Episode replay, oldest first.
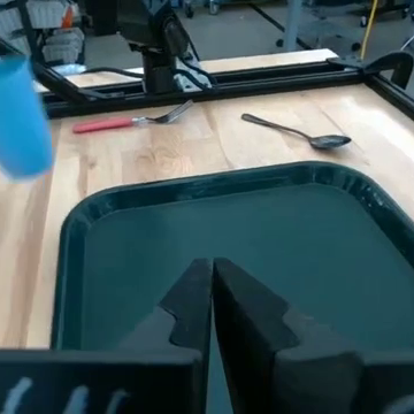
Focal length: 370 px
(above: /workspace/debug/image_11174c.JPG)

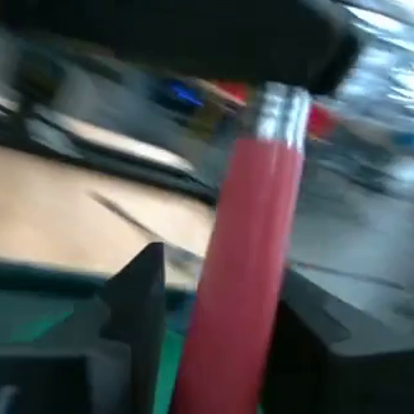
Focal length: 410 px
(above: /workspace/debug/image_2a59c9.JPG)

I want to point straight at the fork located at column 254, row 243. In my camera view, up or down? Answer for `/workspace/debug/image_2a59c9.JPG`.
Up.

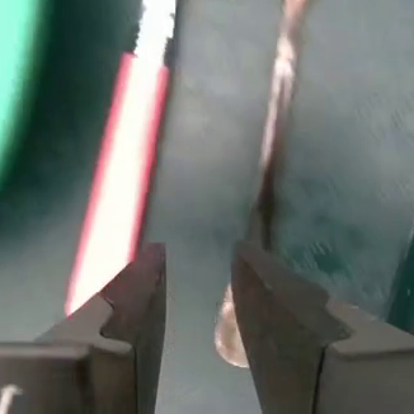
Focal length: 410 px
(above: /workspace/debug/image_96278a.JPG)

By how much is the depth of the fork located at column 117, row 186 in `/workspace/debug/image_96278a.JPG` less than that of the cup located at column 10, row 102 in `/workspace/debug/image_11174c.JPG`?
20 cm.

